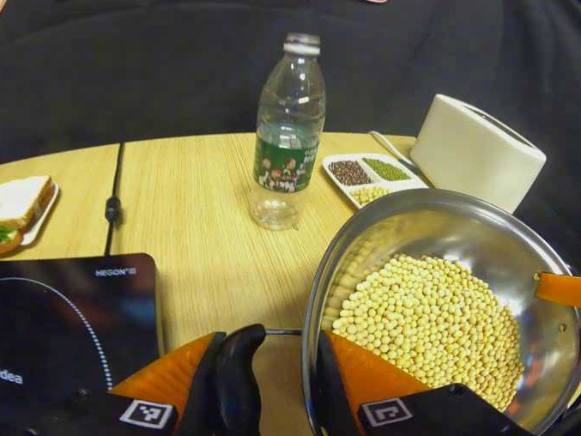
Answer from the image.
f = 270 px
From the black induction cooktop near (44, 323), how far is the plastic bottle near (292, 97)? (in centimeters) It's about 29.9 cm.
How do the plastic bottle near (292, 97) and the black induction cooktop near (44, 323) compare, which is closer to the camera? The black induction cooktop is the nearer one.
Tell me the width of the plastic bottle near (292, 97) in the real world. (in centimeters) Around 5.8 cm across.
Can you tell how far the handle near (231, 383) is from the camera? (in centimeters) Estimated at 9.6 cm.
